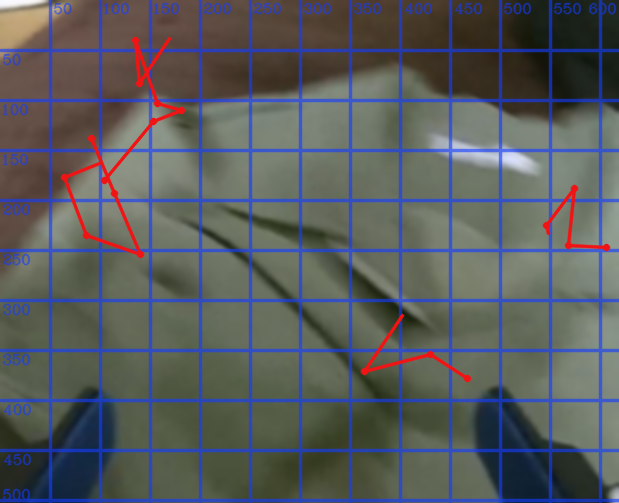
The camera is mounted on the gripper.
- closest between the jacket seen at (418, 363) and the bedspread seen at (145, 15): jacket
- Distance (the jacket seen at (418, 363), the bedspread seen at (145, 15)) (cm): 46.7
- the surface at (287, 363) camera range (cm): 20.3
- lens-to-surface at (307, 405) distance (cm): 19.9
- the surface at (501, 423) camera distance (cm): 9.8
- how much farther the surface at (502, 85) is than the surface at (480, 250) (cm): 9.5
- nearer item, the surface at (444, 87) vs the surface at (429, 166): surface at (429, 166)
